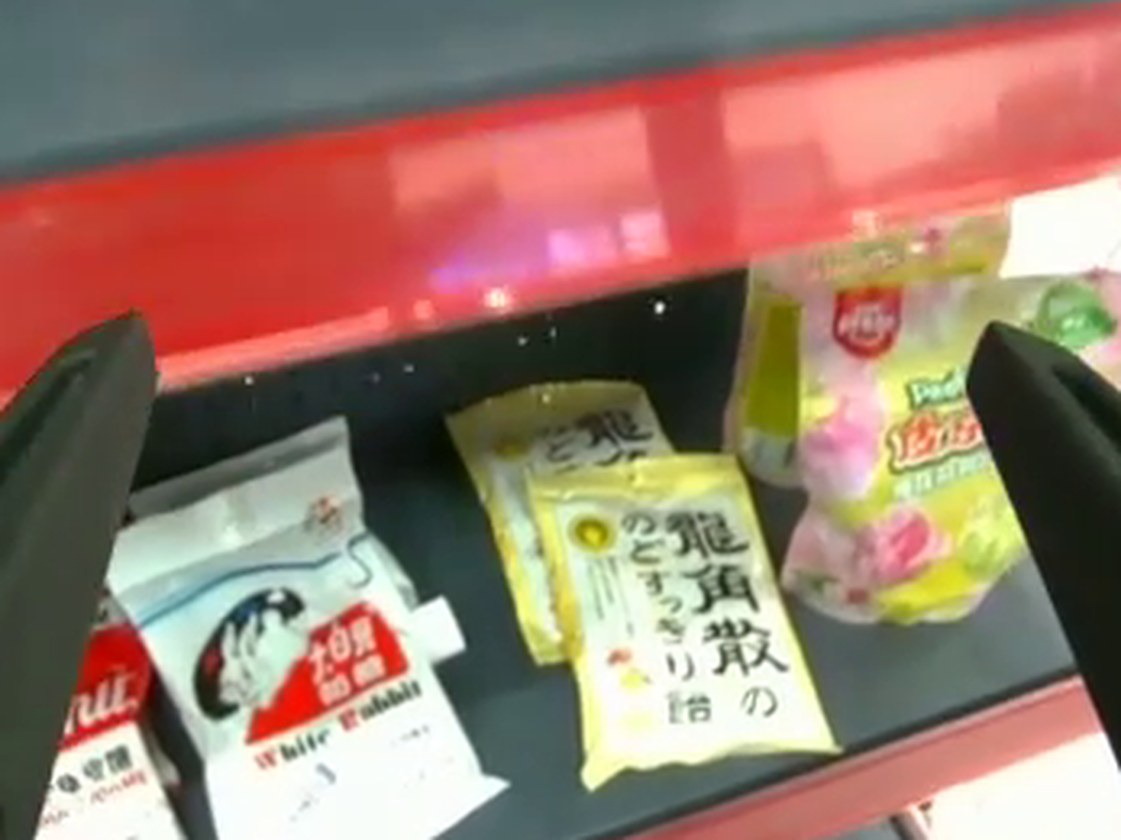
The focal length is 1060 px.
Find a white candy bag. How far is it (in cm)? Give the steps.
Pixel: (256, 583)
Opposite edges: (185, 725), (413, 625)
Apparent size = √((413 - 185)² + (725 - 625)²) = 249 px
Real size ≈ 12.3 cm
Depth = focal length × real size / apparent size = 1060 × 12.3 / 249 = 52.4 cm
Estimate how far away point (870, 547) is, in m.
0.566
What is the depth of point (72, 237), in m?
0.186
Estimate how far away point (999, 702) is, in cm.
57.6
